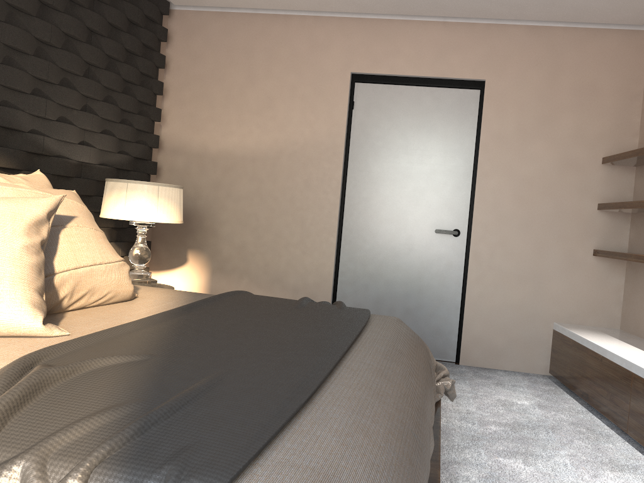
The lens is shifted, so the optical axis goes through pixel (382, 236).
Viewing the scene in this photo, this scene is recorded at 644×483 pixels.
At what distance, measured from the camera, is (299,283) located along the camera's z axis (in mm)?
4210

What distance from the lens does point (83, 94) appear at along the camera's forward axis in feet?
10.8

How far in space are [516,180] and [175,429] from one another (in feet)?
11.1

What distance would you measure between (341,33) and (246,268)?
1924mm

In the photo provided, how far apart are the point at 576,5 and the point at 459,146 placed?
1.19m

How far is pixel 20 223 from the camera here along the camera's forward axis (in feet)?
4.87

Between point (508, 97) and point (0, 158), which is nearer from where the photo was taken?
point (0, 158)

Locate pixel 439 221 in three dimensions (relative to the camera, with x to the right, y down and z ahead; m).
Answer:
(0.42, -0.11, 4.13)

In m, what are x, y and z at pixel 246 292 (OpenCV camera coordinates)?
(-0.61, 0.25, 2.46)

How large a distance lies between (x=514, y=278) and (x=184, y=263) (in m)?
2.52

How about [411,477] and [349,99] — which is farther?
[349,99]

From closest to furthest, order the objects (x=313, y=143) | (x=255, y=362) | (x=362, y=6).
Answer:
1. (x=255, y=362)
2. (x=362, y=6)
3. (x=313, y=143)

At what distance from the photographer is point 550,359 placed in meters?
3.98

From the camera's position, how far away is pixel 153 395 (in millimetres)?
1076

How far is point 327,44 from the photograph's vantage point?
13.6 feet

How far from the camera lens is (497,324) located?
4.03 m

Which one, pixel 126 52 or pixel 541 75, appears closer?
pixel 126 52

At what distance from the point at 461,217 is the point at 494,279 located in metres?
0.52

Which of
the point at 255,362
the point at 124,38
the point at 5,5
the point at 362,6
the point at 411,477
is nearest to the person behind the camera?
the point at 411,477

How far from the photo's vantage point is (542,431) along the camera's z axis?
9.31ft

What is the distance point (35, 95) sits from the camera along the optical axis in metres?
2.91

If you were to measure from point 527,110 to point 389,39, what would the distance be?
45.0 inches

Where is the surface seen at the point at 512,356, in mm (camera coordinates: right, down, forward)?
(940, 879, 4022)
